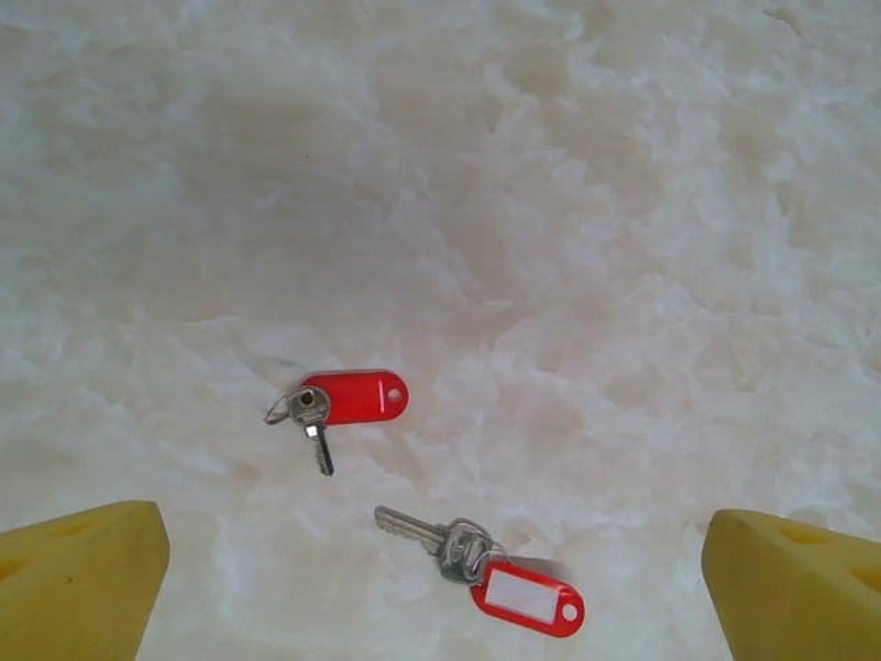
(1) If the red-tagged key located at 525,598 and the red tag located at 362,395 swapped places, would the red-tagged key located at 525,598 end up farther left in the picture?
Solution: yes
(2) Sweeping the red-tagged key located at 525,598 closer to the red tag located at 362,395: fingers go on which side of the red-tagged key located at 525,598, left or right, in the camera view?
Solution: right
(3) Sweeping upward from the bottom border of the picture, would the red tag located at 362,395 be reached before the red-tagged key located at 525,598?
Solution: no
(4) If this photo were rotated 180 degrees, which would then sit nearer the top edge, the red tag located at 362,395 or the silver key located at 460,544?
Solution: the silver key
